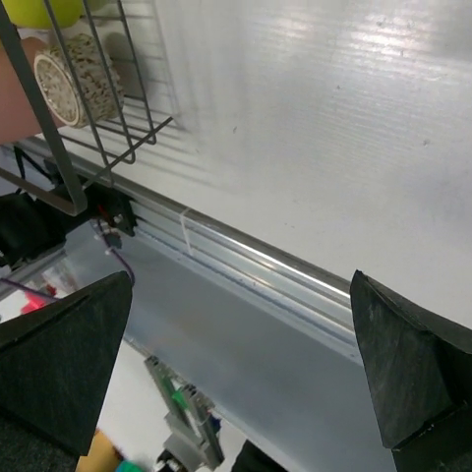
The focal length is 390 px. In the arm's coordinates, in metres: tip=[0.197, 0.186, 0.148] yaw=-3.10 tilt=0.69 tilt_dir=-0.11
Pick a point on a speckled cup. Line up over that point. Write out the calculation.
Speckled cup: at (53, 76)
Spot straight below the gripper: (395, 134)
Offset right in the picture ≈ -0.264 m
Offset up in the picture ≈ -0.008 m, ignoring height (the point only appears above the landing spot because of the viewpoint)
Picture right, in the arm's axes = (cos(yaw), sin(yaw)) = (cos(-3.10), sin(-3.10)) = (-0.999, -0.042)
Picture up, in the arm's axes = (-sin(yaw), cos(yaw)) = (0.042, -0.999)
Move = offset right × picture right + offset up × picture up = -0.264 × (-0.999, -0.042) + (-0.008) × (0.042, -0.999) = (0.263, 0.019) m
Target = tip + move = (0.197, 0.186) + (0.263, 0.019) = (0.460, 0.205) m
Length of the move = √(0.263² + 0.019²) = 0.264 m
Lined up before the move (within 0.02 m)? 0.264 ≥ 0.02, so no
